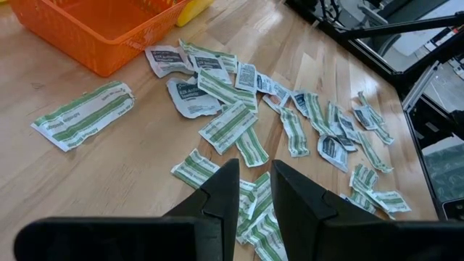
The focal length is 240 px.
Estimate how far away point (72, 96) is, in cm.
20.8
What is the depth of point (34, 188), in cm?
16.0
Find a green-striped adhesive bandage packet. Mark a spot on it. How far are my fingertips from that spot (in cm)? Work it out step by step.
Where the fingertips would meet: pixel (255, 173), depth ≈ 11.0 cm
Green-striped adhesive bandage packet: pixel (83, 117), depth ≈ 20.2 cm
Ahead = object depth - fingertip depth = 20.2 - 11.0 = 9.2 cm
Right of the fingertips ≈ -14.1 cm
Down from the fingertips ≈ -3.2 cm
Total distance = sqrt(ahead^2 + right^2 + down^2) = sqrt(9.2^2 + (-14.1)^2 + (-3.2)^2) = 17.1 cm
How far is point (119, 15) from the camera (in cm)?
29.2
